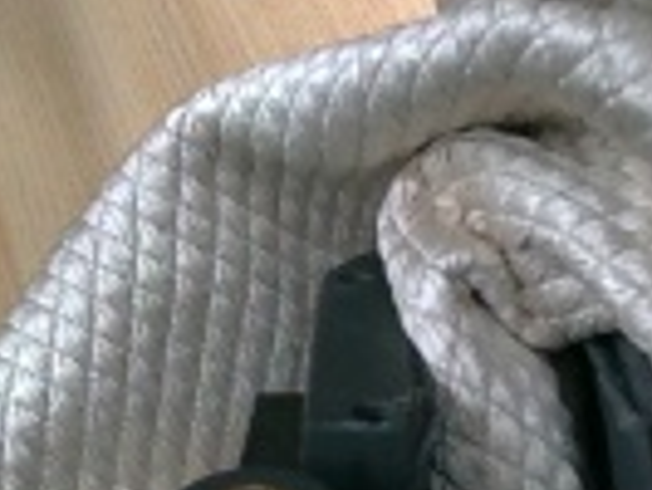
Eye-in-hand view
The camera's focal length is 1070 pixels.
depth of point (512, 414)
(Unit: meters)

0.077

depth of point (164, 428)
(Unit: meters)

0.089

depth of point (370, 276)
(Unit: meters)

0.089

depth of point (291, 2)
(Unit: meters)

0.203

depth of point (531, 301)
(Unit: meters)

0.081

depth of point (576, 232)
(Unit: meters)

0.079

